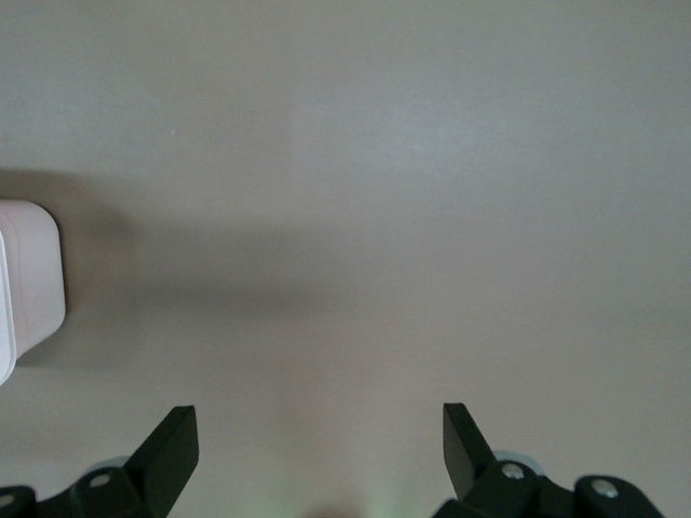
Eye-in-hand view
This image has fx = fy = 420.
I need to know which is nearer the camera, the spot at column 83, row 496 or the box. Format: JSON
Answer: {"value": "spot at column 83, row 496"}
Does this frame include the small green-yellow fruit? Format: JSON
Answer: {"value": false}
